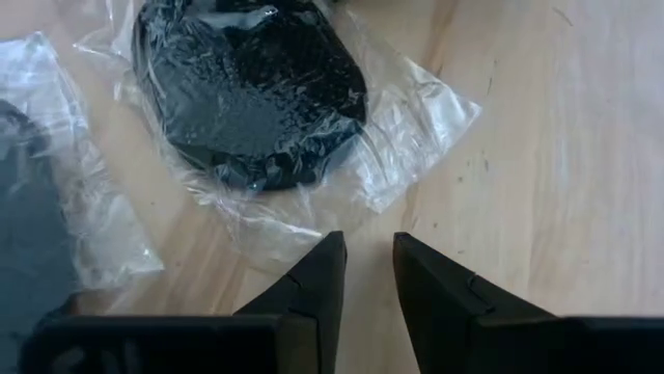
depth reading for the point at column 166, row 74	13 centimetres.
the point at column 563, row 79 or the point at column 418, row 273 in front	The point at column 418, row 273.
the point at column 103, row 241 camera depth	11 centimetres.
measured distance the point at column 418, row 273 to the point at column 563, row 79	11 centimetres.
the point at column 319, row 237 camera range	12 centimetres.
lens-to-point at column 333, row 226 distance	12 centimetres.
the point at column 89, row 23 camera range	14 centimetres.
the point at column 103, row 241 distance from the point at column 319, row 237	7 centimetres.
